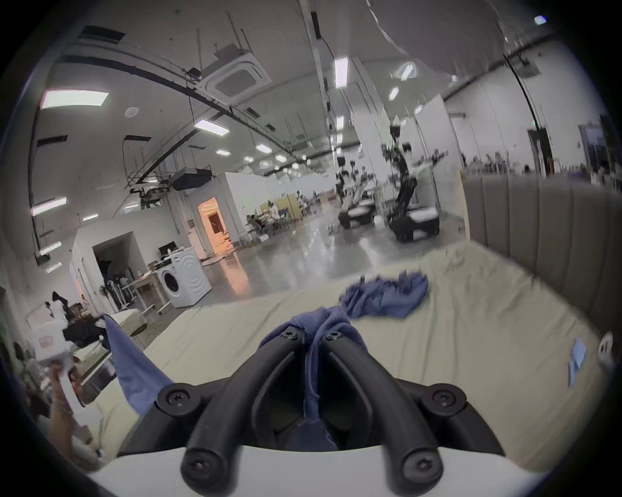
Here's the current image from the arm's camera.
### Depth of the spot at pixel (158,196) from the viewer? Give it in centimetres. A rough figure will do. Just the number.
557

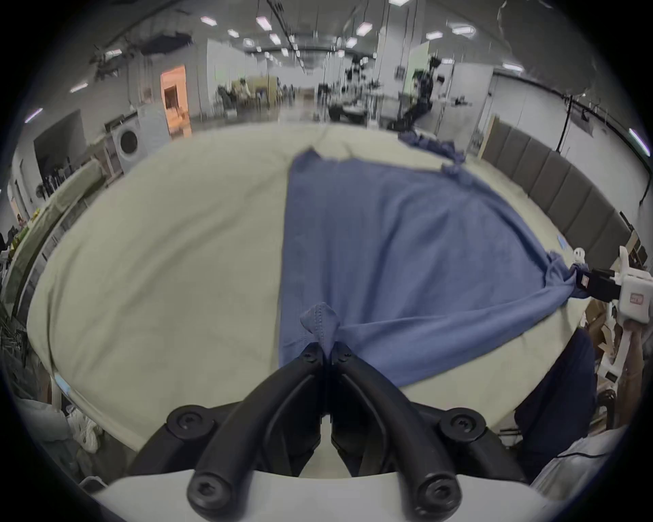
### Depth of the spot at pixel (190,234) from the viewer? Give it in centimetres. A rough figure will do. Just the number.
21

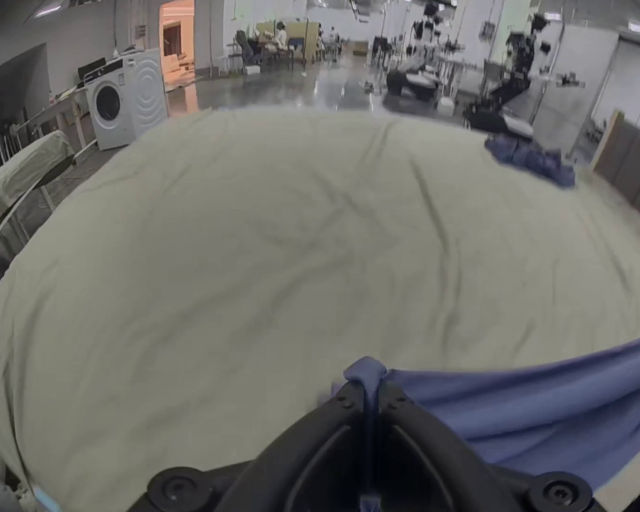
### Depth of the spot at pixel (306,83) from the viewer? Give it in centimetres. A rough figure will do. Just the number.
383

